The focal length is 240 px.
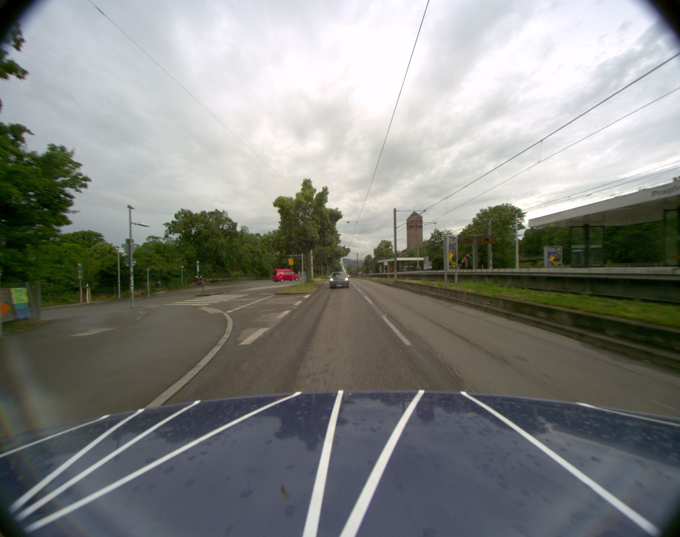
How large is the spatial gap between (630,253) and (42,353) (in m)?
68.4

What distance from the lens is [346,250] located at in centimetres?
6101

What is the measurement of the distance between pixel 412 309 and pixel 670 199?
8578 mm

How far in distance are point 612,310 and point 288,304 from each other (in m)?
11.0

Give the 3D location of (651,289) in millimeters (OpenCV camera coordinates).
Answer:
(10678, 632, 8238)

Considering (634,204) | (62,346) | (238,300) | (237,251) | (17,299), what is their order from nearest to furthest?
(62,346)
(17,299)
(634,204)
(238,300)
(237,251)

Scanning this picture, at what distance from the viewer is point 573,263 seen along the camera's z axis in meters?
13.3

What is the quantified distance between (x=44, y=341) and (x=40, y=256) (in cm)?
495

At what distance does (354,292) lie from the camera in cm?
1692

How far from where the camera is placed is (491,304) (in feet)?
25.7

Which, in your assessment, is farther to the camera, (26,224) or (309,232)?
(309,232)

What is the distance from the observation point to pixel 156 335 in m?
6.69

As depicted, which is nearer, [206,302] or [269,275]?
[206,302]

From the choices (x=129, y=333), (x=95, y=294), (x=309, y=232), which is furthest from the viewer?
(x=95, y=294)

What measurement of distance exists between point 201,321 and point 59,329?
4496mm

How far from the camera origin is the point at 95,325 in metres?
8.72

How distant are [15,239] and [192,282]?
31534 millimetres

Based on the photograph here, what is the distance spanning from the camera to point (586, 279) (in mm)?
9781

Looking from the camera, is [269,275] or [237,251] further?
[269,275]

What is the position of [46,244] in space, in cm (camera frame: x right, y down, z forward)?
(-1086, -97, 878)

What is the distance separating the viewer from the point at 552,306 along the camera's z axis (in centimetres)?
609

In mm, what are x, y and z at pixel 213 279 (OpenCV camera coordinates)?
(-21728, 1453, 40629)

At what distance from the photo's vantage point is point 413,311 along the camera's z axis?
8.93 m
